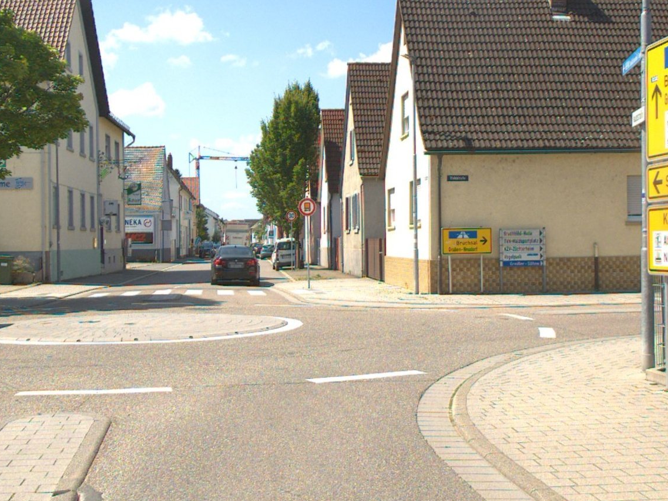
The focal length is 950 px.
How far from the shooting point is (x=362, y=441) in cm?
735

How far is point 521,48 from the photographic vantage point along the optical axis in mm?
28861

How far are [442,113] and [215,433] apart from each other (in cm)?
2038

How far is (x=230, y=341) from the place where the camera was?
14.0m

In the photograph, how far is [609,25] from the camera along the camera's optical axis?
1173 inches

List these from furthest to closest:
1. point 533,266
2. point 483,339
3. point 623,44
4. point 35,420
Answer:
point 623,44 → point 533,266 → point 483,339 → point 35,420

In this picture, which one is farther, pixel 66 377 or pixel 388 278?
pixel 388 278

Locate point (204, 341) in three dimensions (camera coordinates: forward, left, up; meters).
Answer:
(13.91, 1.90, -1.27)

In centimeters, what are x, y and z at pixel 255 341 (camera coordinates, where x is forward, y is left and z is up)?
(1394, 116, -128)

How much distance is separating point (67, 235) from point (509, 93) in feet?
72.4

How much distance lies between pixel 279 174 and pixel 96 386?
4328cm

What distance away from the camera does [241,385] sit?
32.7 ft

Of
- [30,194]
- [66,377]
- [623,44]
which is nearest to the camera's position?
[66,377]

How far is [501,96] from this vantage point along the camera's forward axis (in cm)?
2756

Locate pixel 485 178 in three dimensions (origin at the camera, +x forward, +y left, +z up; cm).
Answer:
(2642, -421, 190)

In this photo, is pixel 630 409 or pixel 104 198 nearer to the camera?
pixel 630 409

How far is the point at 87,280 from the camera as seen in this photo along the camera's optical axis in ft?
132

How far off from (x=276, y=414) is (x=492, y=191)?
1894 cm

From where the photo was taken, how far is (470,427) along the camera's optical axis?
782 cm

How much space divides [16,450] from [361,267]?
1341 inches

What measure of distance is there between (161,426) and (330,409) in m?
1.65

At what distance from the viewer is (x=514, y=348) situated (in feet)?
43.6
